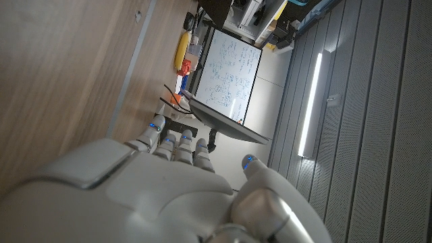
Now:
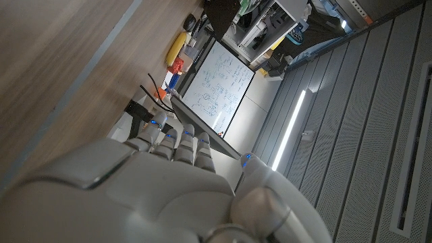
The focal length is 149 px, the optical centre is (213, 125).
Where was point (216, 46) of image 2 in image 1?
[216, 35]
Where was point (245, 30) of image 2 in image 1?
[242, 8]
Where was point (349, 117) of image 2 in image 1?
[380, 68]
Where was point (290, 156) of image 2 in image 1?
[318, 126]
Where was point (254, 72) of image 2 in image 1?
[261, 50]
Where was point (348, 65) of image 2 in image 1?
[368, 10]
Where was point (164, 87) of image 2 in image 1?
[177, 91]
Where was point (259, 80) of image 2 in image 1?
[268, 56]
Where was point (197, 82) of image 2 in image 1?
[206, 77]
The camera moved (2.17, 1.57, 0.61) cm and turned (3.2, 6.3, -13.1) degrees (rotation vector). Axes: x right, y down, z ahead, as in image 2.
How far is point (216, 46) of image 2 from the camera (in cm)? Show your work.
Same point in image 1: (216, 35)
Lens distortion: small, but non-square pixels can throw off triangulation
Estimated depth ≈ 221.9 cm
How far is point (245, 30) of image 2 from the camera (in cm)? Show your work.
Same point in image 1: (242, 8)
Lens distortion: small, but non-square pixels can throw off triangulation
Estimated depth ≈ 221.9 cm
